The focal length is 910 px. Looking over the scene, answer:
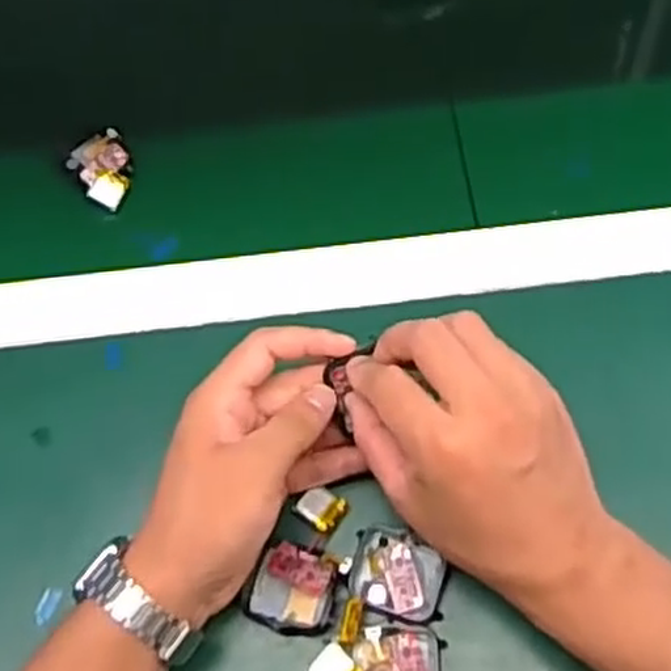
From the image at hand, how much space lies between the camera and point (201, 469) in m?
0.40

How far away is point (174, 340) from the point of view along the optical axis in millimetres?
521

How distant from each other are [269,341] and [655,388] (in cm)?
20.6

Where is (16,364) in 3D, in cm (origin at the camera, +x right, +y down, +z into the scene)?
(-17.5, 1.5, 50.7)

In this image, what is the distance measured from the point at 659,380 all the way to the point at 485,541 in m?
0.16

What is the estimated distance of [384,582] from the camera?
44.2 cm

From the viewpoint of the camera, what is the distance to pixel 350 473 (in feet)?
1.49

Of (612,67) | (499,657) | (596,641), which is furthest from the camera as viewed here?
(612,67)

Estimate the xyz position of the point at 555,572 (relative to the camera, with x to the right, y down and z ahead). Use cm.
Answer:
(8.9, 9.4, 38.1)

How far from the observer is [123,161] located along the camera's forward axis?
559mm

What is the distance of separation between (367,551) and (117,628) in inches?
4.71

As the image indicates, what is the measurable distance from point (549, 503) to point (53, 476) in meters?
0.26

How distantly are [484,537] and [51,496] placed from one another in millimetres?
236

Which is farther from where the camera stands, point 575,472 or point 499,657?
point 499,657

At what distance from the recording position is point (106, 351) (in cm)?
51.4

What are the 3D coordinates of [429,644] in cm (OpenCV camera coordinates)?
(4.2, 13.7, 42.9)

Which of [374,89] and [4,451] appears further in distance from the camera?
[374,89]

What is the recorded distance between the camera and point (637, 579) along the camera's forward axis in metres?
0.38

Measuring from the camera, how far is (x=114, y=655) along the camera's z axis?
1.291 feet

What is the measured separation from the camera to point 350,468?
1.485 feet

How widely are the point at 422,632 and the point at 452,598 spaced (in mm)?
24

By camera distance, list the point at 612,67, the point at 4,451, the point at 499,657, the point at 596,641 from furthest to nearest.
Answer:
the point at 612,67 → the point at 4,451 → the point at 499,657 → the point at 596,641
